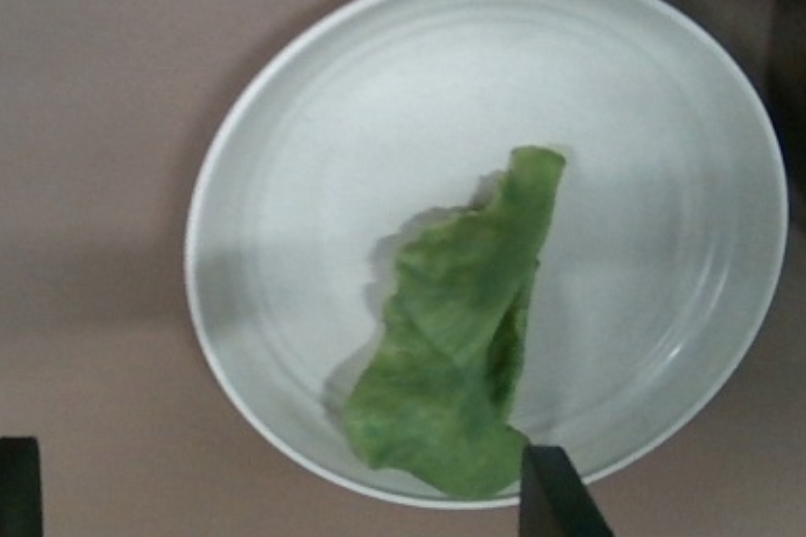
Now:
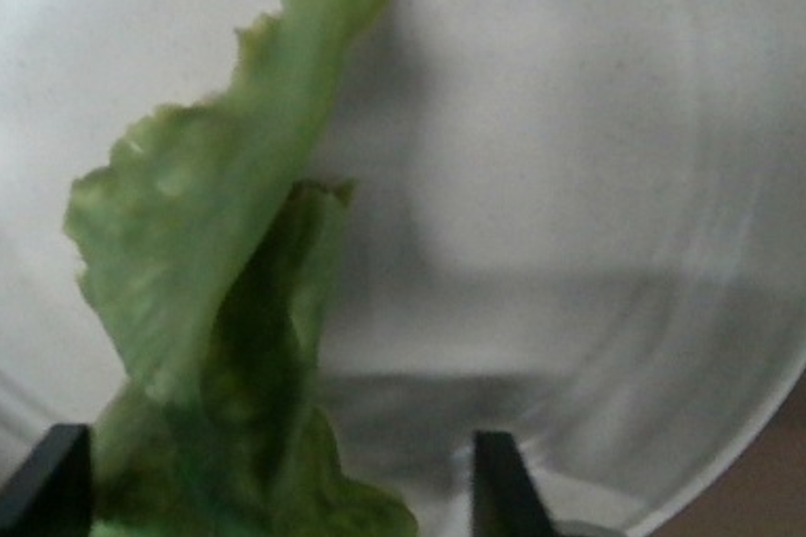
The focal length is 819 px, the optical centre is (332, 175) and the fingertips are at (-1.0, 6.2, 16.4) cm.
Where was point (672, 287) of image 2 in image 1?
[669, 329]
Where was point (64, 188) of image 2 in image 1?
[364, 246]
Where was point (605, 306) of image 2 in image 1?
[633, 336]
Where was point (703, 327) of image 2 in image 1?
[681, 352]
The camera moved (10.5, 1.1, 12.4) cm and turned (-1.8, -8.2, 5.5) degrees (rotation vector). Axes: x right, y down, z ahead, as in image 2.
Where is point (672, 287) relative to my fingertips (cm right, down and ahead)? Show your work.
Match in image 1: (669, 329)
Lens distortion: small
Corrected for the turn = (669, 329) rotated by (1.8, 8.2, -5.5) degrees = (827, 272)
Disparity in x = 827 - 672 = 155 px
Pixels from centre = 827 - 332 = 495 px
Depth = (focal length × move right - pixels from centre × move ahead) / disparity = (819 × 10.5 - 495 × 12.4) / 155 = (8599.5 - 6138) / 155 = 2461.5 / 155 = 15.9 cm
Right of the camera = (x - centre x) × depth / focal length = (672 - 332) × 15.9 / 819 = 6.6 cm
Down from the camera = (y - centre y) × depth / focal length = (287 - 175) × 15.9 / 819 = 2.2 cm
From the fingertips = (right, down, depth) - fingertips = (6.6, 2.2, 15.9) - (-1.0, 6.2, 16.4) = (7.6, -4.0, -0.5) cm
Between the fingers? no
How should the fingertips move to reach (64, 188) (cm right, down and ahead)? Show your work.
Match in image 1: (364, 246)
Lens distortion: small
Corrected for the turn = (364, 246) rotated by (1.8, 8.2, -5.5) degrees = (488, 212)
Disparity in x = 488 - 64 = 424 px
Pixels from centre = 488 - 332 = 156 px
Depth = (focal length × move right - pixels from centre × move ahead) / disparity = (819 × 10.5 - 156 × 12.4) / 424 = (8599.5 - 1934.4) / 424 = 6665.1 / 424 = 15.7 cm
Right of the camera = (x - centre x) × depth / focal length = (64 - 332) × 15.7 / 819 = -5.1 cm
Down from the camera = (y - centre y) × depth / focal length = (188 - 175) × 15.7 / 819 = 0.2 cm
From the fingertips = (right, down, depth) - fingertips = (-5.1, 0.2, 15.7) - (-1.0, 6.2, 16.4) = (-4.1, -6.0, -0.7) cm
Between the fingers? no
